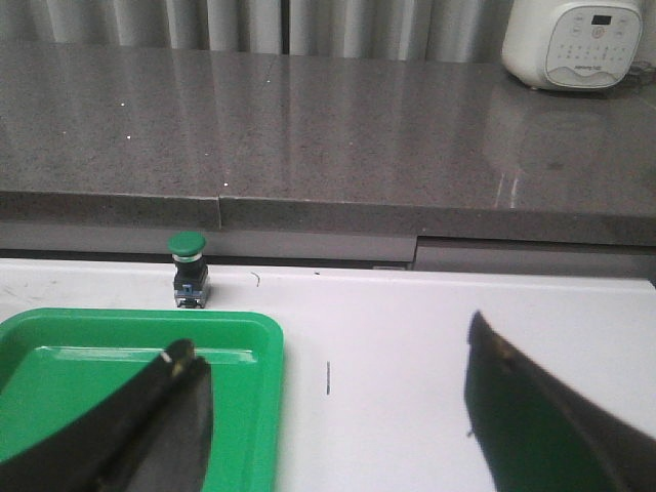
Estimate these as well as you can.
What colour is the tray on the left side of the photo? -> The tray is green.
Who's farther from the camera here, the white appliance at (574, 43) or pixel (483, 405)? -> white appliance at (574, 43)
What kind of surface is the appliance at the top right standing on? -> It is standing on a dark, speckled, glossy countertop.
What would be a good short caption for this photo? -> Gripper above a white surface facing a dark counter
